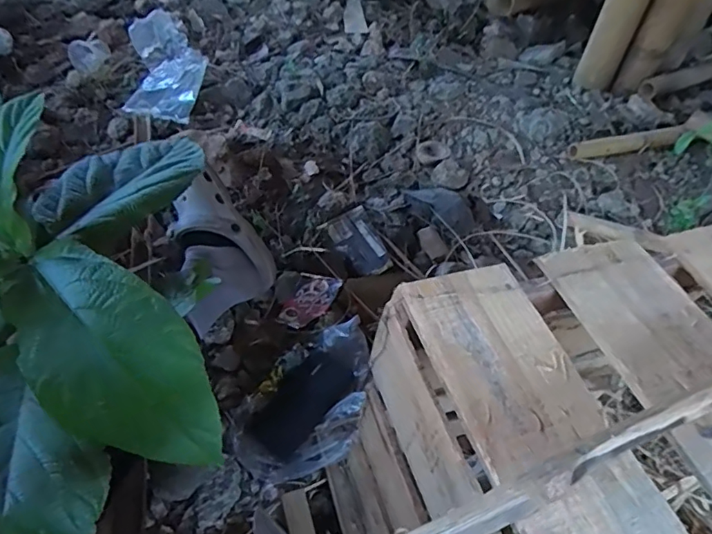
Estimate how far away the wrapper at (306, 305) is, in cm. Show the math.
Opposite edges: (331, 277), (290, 327)
Physical size: about 10.9 cm
Apparent size = sqrt((331 - 290)^2 + (327 - 277)^2) = 65 px
Focal length: about 510 px
Distance from the camera = focal length * physical size / apparent size = 510 * 10.9 / 65 = 85.5 cm
